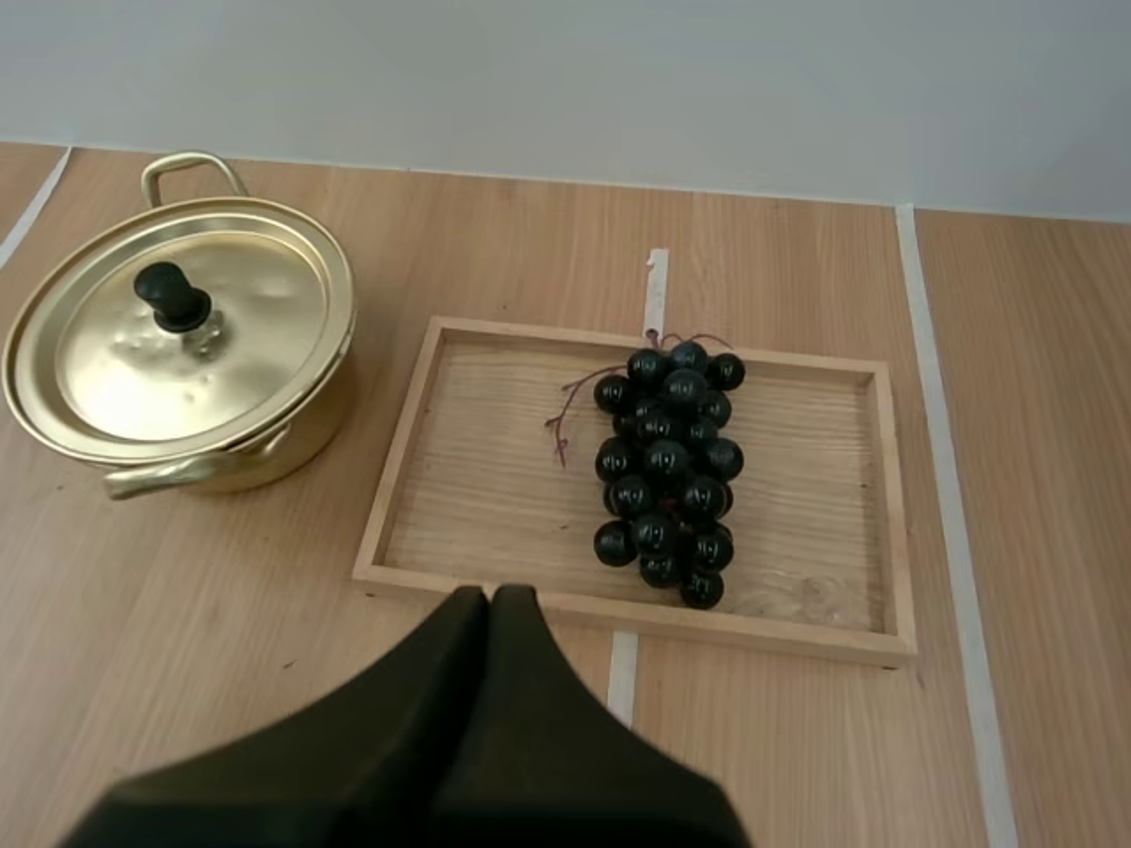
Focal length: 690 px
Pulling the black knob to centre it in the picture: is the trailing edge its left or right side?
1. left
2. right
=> 1
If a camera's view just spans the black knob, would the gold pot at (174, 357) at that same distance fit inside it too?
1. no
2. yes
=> 1
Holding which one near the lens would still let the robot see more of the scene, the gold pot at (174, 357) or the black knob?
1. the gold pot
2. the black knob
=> 2
